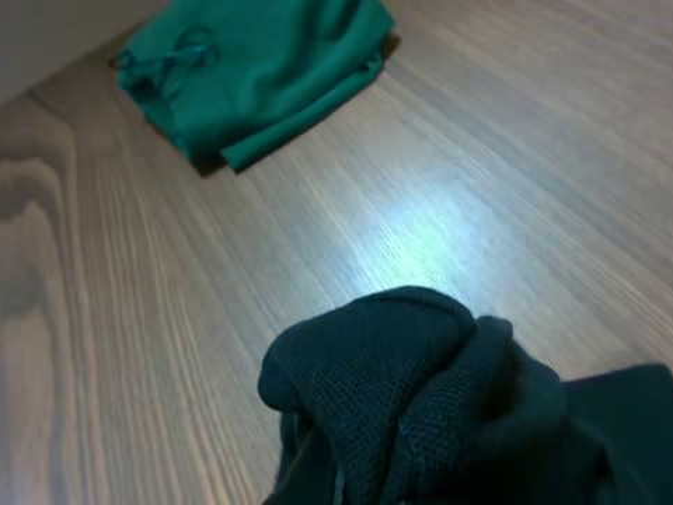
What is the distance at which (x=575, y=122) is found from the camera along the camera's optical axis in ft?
1.035

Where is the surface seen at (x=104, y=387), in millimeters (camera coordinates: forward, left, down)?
(338, 164, 96)

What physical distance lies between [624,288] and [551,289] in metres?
0.040

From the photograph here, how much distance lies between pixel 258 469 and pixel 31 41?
22.65 inches

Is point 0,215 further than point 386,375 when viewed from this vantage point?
Yes

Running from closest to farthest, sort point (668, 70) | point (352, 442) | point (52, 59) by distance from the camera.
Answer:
point (352, 442)
point (668, 70)
point (52, 59)

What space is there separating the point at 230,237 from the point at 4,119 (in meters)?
0.402

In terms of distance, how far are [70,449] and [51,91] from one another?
0.443 meters

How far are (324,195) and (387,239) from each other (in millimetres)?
68

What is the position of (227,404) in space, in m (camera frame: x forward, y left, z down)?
(0.299, 0.069, 0.098)

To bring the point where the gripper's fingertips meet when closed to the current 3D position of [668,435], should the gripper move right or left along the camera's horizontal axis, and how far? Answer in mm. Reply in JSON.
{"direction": "right", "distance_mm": 145}

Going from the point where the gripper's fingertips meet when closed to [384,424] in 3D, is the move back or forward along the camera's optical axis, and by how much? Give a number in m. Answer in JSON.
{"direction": "back", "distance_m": 0.025}

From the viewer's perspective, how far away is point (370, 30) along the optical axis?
0.397 metres

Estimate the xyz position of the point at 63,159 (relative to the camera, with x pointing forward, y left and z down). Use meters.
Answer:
(0.494, 0.281, -0.097)

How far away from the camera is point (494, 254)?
0.944 ft

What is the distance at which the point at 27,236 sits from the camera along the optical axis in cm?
45.1

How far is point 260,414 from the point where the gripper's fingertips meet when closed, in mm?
213

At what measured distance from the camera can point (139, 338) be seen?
0.349 metres

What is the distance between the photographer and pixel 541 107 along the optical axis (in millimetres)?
331

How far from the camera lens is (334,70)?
39.7cm

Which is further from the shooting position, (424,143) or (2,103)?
(2,103)

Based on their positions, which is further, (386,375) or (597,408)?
(597,408)

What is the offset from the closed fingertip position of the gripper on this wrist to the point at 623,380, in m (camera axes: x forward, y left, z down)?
(0.128, -0.141, 0.032)

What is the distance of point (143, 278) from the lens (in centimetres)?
37.7

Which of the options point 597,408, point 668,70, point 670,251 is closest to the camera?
point 597,408

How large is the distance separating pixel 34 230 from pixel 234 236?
221mm

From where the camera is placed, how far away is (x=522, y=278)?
27.4 centimetres
